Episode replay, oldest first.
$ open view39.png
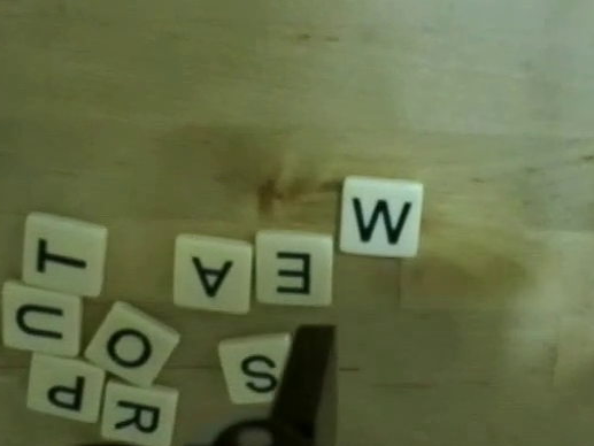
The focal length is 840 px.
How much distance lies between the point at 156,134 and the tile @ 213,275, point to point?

roughly 37 mm

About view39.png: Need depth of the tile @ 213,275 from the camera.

roughly 212 mm

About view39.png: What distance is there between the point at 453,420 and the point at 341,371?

roughly 34 mm

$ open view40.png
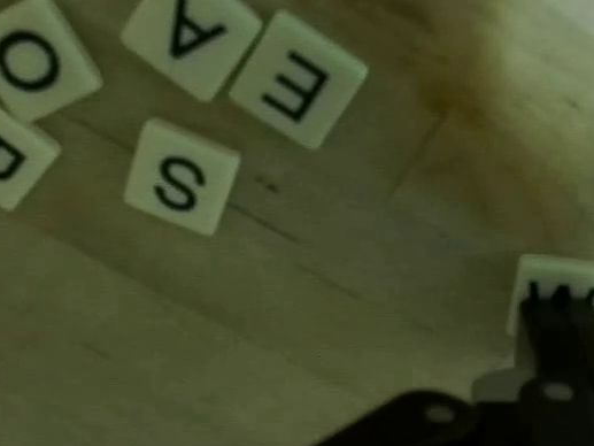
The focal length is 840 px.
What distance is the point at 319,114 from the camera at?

roughly 156 mm

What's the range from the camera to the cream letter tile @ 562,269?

roughly 163 mm

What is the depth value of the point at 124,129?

roughly 167 mm

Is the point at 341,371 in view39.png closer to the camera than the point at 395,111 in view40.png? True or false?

false

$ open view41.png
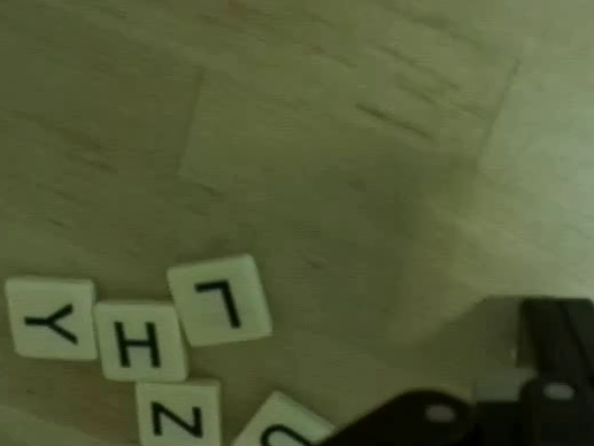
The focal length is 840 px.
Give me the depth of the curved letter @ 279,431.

roughly 191 mm

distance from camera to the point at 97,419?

roughly 204 mm

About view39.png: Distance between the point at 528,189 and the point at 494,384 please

roughly 56 mm

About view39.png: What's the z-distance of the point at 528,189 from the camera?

roughly 196 mm

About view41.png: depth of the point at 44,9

roughly 172 mm

